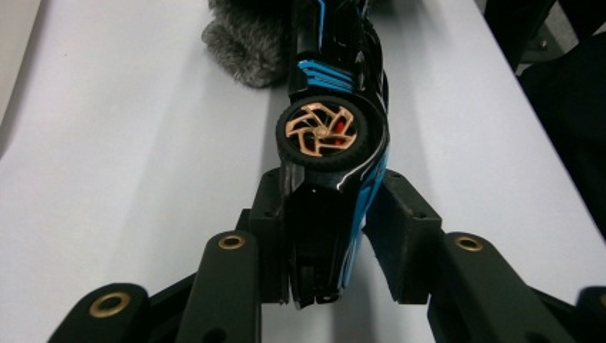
Q1. How do point column 159, row 127 and point column 60, row 47 compare, which is closer to the camera?
A1. point column 159, row 127

Q2. Give the depth of point column 435, row 233 relative to the camera. [millimetres]
A2. about 72mm

Q3. Report the point-to-point distance between point column 435, row 233 and point column 156, row 32. [millimetres]
A3. about 213mm

